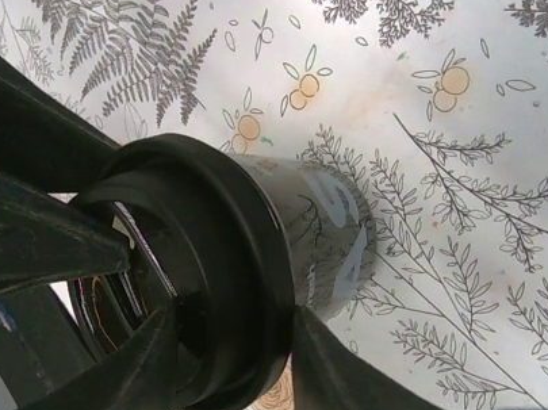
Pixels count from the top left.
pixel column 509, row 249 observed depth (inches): 7.8
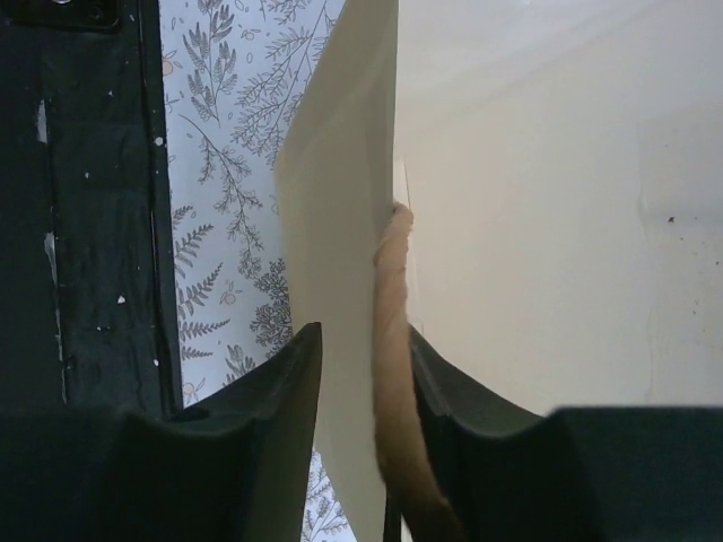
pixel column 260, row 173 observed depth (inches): 13.4
